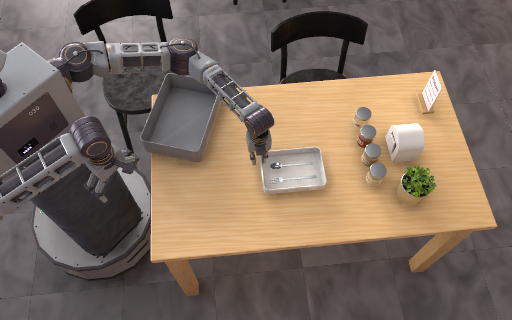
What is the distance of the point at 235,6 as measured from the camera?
10.598ft

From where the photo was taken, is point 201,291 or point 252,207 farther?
point 201,291

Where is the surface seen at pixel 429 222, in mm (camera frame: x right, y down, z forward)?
(640, 231, 1684)

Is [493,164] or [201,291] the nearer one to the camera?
[201,291]

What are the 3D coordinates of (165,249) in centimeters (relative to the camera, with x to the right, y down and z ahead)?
(-32.4, 32.1, 163.6)

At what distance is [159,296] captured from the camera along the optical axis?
228.1 cm

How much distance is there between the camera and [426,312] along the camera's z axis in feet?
7.36

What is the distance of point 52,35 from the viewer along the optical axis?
3.10 metres

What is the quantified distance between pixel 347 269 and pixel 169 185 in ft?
3.61

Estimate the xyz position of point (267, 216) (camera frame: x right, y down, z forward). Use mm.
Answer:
(43, 210, 1695)

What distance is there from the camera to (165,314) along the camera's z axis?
7.349 ft

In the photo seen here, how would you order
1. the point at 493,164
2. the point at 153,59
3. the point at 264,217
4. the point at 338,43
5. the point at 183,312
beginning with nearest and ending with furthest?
the point at 153,59 < the point at 264,217 < the point at 183,312 < the point at 493,164 < the point at 338,43

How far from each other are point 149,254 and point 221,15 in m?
1.74

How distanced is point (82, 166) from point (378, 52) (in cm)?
215.8

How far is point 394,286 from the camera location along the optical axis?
7.559 feet

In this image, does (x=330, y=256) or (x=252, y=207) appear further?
(x=330, y=256)

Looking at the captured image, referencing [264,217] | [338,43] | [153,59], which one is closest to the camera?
[153,59]

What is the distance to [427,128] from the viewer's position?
1.88 m

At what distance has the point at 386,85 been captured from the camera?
6.500 feet

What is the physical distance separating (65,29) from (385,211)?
2.53 meters

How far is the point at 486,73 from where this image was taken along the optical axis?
294.7 cm

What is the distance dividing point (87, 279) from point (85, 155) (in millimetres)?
1399

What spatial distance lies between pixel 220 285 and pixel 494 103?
2.00m
